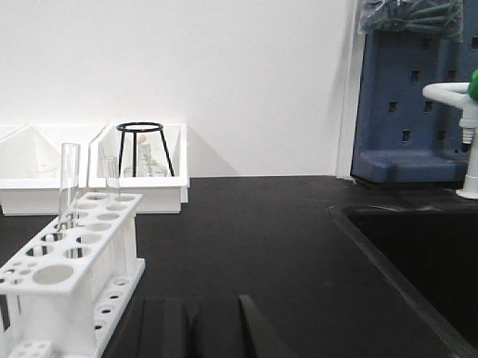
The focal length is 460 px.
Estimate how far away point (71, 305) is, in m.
0.381
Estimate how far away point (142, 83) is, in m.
0.887
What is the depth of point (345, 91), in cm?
89.4
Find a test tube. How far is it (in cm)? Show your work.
Position in the image: (71, 150)
Edges: (67, 227), (71, 143)
Apparent size = √((71 − 67)² + (227 − 143)²) = 84 px
Physical size ≈ 8.1 cm
Distance from the camera = focal length × physical size ÷ apparent size = 460 × 8.1 ÷ 84 = 44.4 cm
